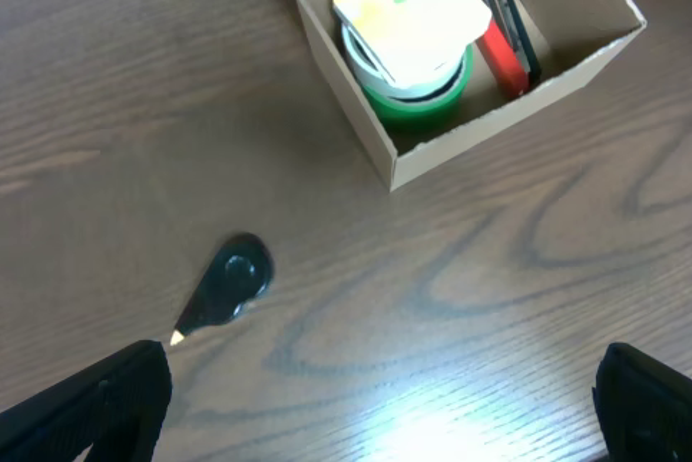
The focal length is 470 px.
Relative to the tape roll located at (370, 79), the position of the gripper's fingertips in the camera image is lower.
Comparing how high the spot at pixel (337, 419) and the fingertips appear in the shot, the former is lower.
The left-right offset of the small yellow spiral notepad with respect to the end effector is 2.4 cm right.
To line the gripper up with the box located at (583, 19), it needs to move 15.4 cm right.
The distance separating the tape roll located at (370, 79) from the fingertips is 24.9 cm.
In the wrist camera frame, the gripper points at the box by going up.
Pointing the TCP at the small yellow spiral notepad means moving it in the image up.
